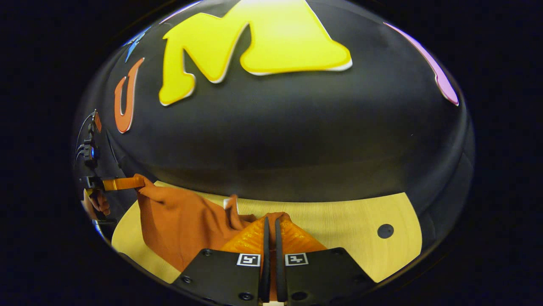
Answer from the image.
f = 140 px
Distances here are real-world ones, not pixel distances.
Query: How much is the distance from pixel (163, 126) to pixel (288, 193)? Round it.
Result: Looks like 0.37 meters.
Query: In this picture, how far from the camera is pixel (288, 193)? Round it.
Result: That's 0.34 meters.
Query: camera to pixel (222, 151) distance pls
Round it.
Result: 0.25 meters, roughly.
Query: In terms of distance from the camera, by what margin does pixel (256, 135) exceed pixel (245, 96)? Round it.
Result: By about 0.04 meters.
